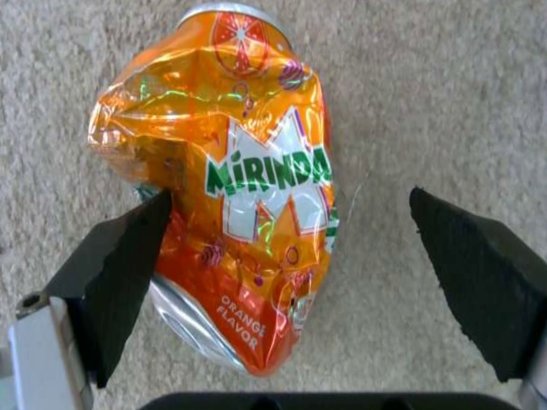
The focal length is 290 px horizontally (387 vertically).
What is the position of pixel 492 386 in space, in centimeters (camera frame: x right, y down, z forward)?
(9.8, 6.1, 13.2)

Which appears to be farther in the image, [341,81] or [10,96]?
[10,96]

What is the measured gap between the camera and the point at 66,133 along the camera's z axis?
0.499 feet

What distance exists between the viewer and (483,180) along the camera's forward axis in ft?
0.413

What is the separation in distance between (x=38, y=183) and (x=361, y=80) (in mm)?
172

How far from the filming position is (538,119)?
122 mm

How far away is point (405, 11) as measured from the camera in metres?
0.127

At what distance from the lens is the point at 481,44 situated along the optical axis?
4.86 inches

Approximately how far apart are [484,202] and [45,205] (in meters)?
0.216

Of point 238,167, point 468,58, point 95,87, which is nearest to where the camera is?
point 238,167

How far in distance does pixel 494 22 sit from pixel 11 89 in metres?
0.238

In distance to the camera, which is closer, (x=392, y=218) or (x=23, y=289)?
(x=392, y=218)

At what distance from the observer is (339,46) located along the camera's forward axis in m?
0.131

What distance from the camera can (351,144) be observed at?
0.132 m

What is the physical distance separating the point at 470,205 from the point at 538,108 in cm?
3.9

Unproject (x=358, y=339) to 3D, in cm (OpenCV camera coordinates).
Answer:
(3.9, 4.7, 13.6)

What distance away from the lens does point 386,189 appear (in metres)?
0.131
